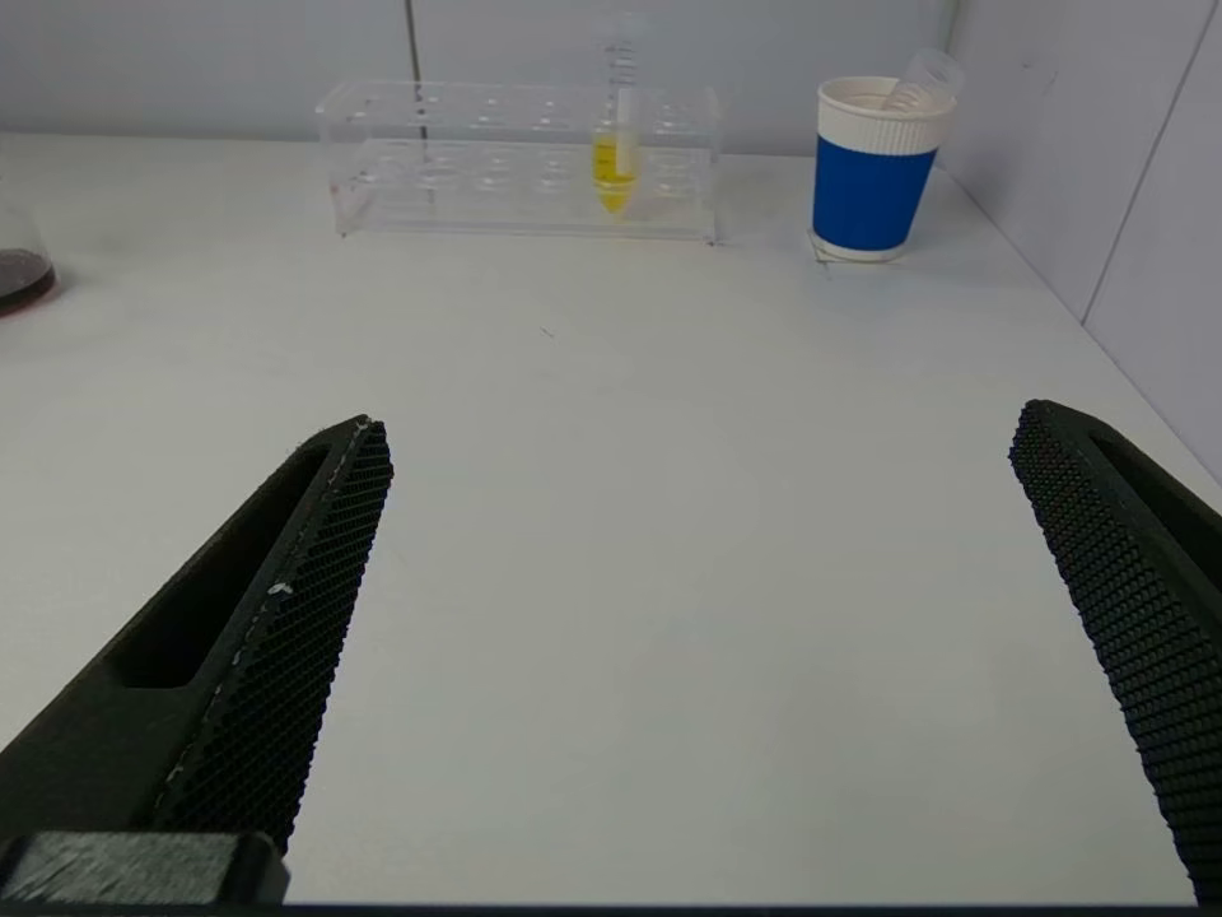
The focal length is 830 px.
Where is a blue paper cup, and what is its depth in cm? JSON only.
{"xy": [877, 142], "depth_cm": 45.3}
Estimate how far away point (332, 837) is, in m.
0.217
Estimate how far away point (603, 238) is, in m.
0.521
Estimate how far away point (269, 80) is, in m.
0.638
